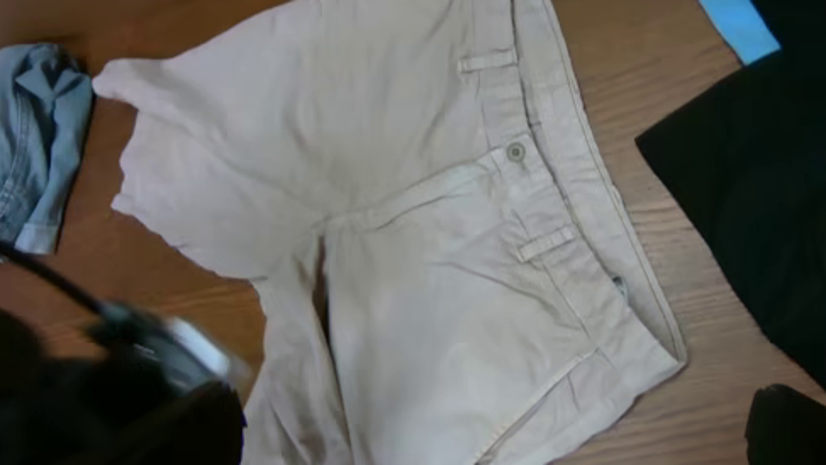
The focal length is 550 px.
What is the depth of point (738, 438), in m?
0.40
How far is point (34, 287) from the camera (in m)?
0.66
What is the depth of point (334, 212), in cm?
54.5
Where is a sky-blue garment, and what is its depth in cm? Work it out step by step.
Position in the image: (21, 84)
Opposite edges: (23, 44), (23, 250)
Size in the image = 250 - 44 = 206 px
Physical size ≈ 24.5 cm
Depth = focal length * physical size / size in the image = 550 * 24.5 / 206 = 65.4 cm
